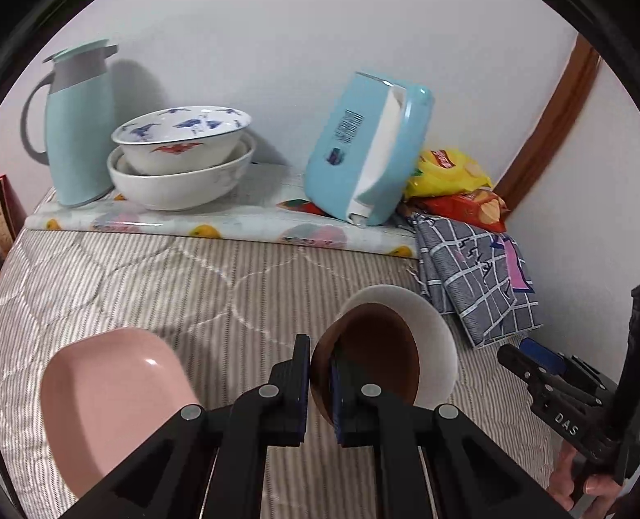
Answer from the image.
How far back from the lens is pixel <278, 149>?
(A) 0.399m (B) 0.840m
A

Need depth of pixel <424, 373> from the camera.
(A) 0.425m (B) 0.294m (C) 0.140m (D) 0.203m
D

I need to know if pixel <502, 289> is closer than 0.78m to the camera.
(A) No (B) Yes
B

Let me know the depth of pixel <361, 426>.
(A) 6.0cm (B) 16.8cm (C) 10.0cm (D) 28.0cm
A

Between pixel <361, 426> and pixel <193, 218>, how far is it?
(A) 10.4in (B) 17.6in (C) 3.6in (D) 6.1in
A

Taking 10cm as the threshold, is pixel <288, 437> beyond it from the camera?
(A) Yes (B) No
B

